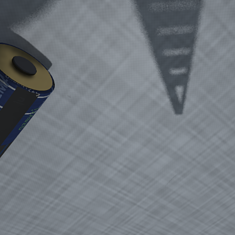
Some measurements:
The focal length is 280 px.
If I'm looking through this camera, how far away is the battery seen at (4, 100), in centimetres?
It's 9.4cm away.
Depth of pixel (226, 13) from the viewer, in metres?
Around 0.110m.
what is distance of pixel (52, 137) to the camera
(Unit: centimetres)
Roughly 13.7cm.
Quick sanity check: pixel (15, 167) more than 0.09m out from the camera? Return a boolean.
True
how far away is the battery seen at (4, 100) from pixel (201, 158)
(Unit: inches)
roughly 4.2in
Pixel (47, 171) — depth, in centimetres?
Roughly 14.9cm.
